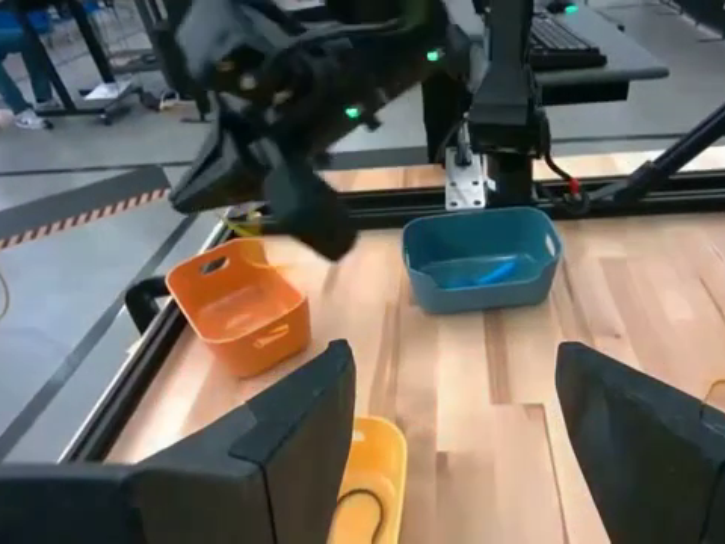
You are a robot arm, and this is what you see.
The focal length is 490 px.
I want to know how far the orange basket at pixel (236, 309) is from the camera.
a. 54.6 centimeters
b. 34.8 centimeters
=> a. 54.6 centimeters
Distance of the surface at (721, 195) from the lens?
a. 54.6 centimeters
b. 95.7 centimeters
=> a. 54.6 centimeters
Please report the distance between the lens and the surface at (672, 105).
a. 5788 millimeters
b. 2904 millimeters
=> b. 2904 millimeters
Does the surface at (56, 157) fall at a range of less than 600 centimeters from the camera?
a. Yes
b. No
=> a. Yes
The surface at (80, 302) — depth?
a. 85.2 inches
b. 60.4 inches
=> a. 85.2 inches
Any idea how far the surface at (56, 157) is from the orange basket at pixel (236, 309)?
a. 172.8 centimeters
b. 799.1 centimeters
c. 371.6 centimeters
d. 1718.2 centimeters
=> c. 371.6 centimeters
